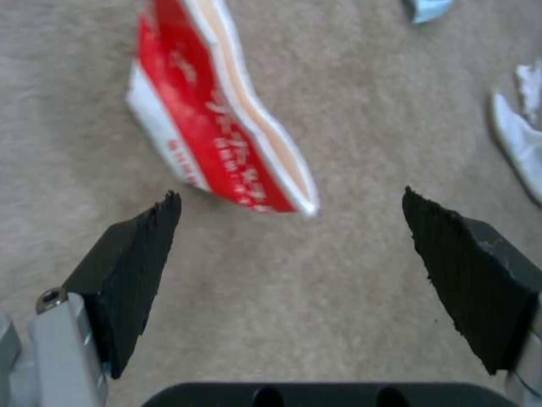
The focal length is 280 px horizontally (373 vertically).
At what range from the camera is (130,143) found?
0.200 m

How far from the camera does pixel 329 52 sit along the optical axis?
0.322 m

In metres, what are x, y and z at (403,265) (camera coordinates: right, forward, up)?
(0.163, 0.337, -0.057)

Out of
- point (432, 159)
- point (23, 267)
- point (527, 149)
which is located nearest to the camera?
point (23, 267)

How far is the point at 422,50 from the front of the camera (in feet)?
1.396

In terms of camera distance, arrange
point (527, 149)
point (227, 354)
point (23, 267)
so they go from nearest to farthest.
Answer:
1. point (23, 267)
2. point (227, 354)
3. point (527, 149)

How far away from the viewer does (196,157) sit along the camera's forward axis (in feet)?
0.665

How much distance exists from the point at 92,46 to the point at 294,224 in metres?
0.193

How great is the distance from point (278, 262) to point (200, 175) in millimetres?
92

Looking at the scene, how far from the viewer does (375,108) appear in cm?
35.1

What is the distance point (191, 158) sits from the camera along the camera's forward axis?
203 mm

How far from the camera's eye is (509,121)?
0.510 m

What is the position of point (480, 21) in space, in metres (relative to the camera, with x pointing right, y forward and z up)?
(0.421, 0.550, 0.277)

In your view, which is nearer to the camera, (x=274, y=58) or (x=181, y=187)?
(x=181, y=187)

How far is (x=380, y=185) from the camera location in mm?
336

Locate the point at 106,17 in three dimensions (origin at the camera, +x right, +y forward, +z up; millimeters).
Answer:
(-122, 202, 104)

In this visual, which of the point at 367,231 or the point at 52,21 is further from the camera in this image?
the point at 367,231

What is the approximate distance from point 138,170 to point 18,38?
9.1 cm

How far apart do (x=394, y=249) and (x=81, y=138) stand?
12.77 inches

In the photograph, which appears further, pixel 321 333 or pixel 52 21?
pixel 321 333

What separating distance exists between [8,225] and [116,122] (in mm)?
78

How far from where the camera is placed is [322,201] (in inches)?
11.29

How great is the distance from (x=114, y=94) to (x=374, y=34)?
32.6 centimetres
